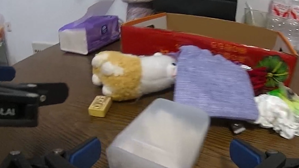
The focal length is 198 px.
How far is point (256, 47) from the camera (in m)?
0.29
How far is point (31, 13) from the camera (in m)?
1.02
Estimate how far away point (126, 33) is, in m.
0.37
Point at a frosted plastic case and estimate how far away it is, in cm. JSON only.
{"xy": [158, 145], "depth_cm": 15.1}
